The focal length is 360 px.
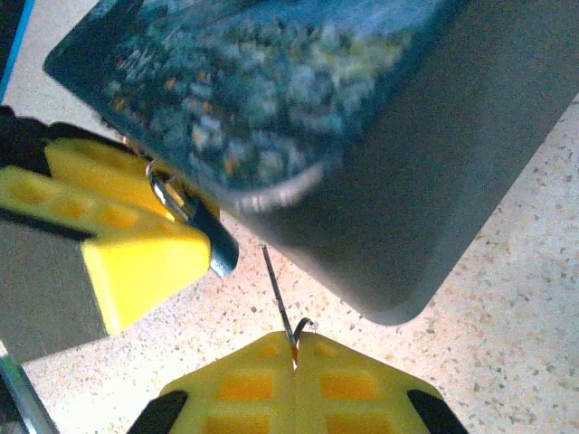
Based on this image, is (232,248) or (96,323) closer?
(96,323)

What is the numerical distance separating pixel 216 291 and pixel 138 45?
0.157 metres

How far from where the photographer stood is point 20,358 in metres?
0.107

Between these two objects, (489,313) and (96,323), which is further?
(489,313)

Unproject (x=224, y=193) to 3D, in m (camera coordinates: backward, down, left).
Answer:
(-0.059, -0.005, 0.011)

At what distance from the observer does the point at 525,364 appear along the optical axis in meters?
0.133

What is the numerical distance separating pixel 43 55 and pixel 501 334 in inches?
22.96

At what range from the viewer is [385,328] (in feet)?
0.537

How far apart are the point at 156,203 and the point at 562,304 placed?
0.508ft

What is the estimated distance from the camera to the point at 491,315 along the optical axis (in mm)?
141

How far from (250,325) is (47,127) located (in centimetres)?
13.9

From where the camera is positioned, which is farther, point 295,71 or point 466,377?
point 466,377

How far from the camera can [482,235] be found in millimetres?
147

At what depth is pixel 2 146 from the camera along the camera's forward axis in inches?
4.75

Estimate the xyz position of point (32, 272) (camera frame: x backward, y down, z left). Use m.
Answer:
(-0.092, 0.014, 0.068)

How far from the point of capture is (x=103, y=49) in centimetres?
11.1

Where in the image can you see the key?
[276, 287]

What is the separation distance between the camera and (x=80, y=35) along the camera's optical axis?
0.129 meters
